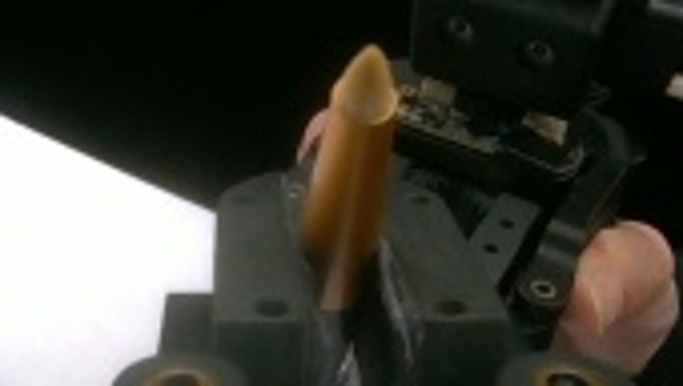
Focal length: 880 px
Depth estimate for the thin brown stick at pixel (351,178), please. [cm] Approx. 8.8 centimeters
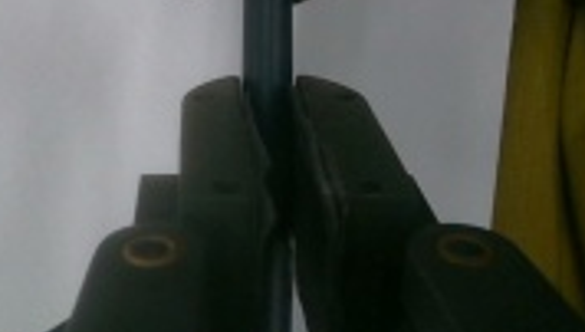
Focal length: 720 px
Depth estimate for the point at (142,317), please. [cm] Approx. 5.9 centimeters
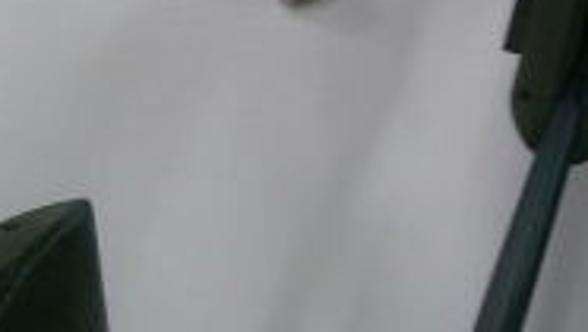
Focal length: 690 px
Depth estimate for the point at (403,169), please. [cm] Approx. 22.6 centimeters
